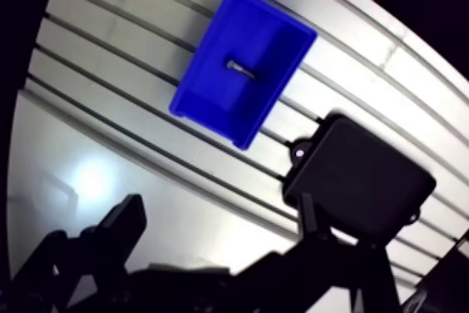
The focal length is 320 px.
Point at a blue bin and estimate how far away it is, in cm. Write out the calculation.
Pixel: (254, 37)
Endpoints: (199, 47), (281, 92)
Apparent span = √((281 - 199)² + (92 - 47)²) = 94 px
Actual span ≈ 9.9 cm
Depth = focal length · actual span / apparent span = 320 · 9.9 / 94 = 33.7 cm
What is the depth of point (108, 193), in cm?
45.0
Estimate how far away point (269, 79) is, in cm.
38.2
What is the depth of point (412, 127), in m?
0.425
